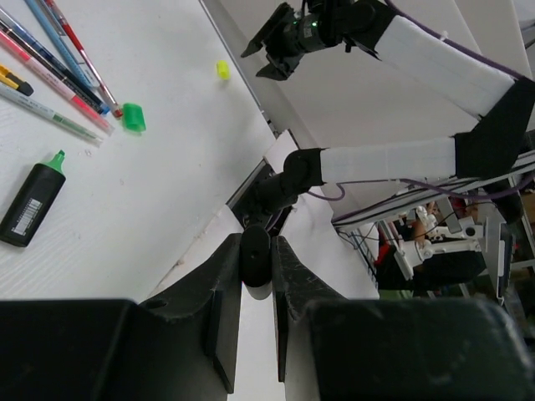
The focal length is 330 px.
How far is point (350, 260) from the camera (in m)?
0.948
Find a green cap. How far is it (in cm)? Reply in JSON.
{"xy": [135, 120], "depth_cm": 41.1}
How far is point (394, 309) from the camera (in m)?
0.034
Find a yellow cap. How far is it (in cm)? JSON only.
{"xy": [223, 71], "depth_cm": 66.0}
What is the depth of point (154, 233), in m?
0.394
